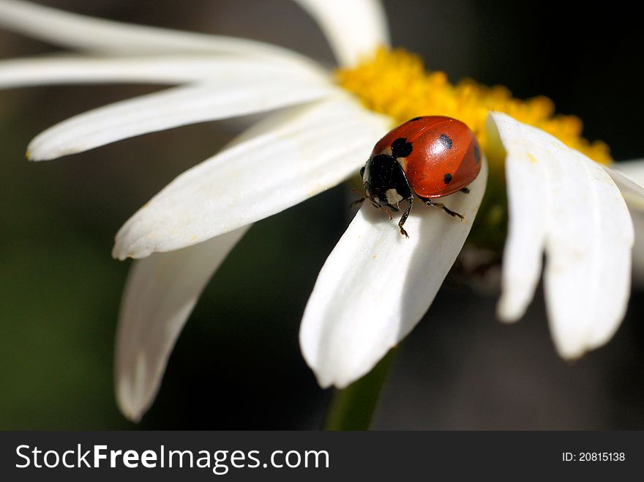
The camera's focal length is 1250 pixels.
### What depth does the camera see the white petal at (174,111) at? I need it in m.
About 0.073 metres.

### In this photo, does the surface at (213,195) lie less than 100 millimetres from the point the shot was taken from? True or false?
true

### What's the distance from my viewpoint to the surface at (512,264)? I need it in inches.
I'd say 2.1 inches.

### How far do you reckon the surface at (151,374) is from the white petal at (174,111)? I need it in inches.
Approximately 0.6 inches.

